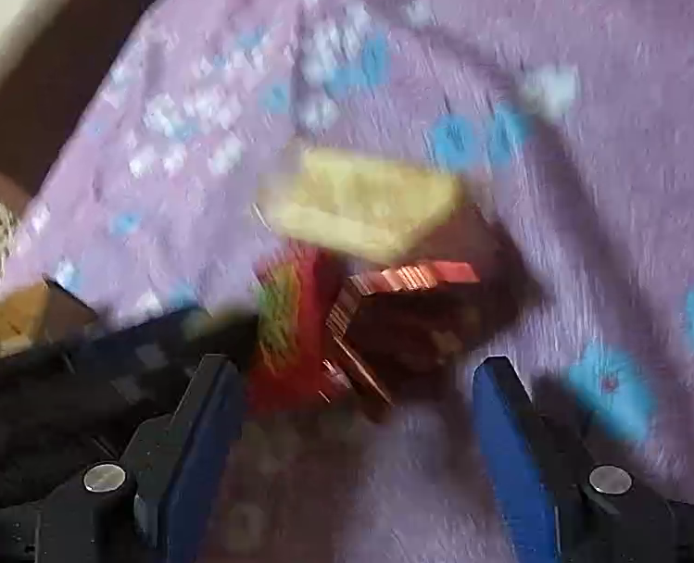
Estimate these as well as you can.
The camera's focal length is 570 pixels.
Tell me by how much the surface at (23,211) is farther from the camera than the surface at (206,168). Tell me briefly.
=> 105.1cm.
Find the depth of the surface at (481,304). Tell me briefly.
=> That's 15.5cm.
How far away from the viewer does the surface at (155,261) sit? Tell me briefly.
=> The surface at (155,261) sits about 30.1cm away.
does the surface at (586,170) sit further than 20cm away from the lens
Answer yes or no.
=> No.
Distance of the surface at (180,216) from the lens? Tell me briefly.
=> It's roughly 30.5cm from the lens.
